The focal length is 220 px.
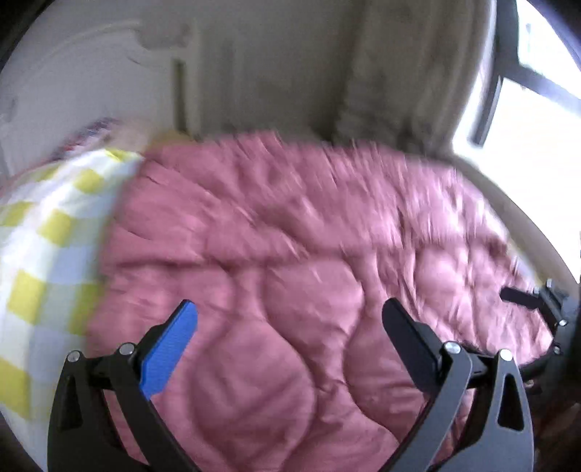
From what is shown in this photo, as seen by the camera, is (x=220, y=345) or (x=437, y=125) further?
(x=437, y=125)

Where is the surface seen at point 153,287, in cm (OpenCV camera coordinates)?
(-9.7, 3.4, 13.6)

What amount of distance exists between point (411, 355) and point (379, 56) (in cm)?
104.3

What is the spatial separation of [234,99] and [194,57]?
0.309 metres

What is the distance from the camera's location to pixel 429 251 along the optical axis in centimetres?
19.9

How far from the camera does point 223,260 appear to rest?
0.543 ft

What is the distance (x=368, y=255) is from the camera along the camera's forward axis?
18.6 cm

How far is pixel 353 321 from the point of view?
14.0 centimetres

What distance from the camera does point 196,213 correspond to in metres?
0.201

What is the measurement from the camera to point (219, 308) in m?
0.136

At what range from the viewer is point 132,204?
7.31 inches

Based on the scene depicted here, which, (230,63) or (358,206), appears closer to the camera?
(358,206)

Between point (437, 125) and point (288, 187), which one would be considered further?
point (437, 125)

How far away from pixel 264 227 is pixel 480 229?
11.89 inches

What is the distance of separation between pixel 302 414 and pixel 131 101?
1.217 m

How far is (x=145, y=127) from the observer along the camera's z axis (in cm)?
79.0

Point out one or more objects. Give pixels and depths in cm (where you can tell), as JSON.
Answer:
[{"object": "white headboard", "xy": [84, 76]}, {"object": "bright window", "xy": [537, 87]}, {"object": "large pink quilted coat", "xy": [298, 261], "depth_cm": 17.5}, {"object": "curtain", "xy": [407, 73], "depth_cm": 57.8}, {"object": "yellow-and-white checked sheet", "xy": [47, 232]}]

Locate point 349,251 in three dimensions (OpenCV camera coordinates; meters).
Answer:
(0.051, 0.011, 0.188)
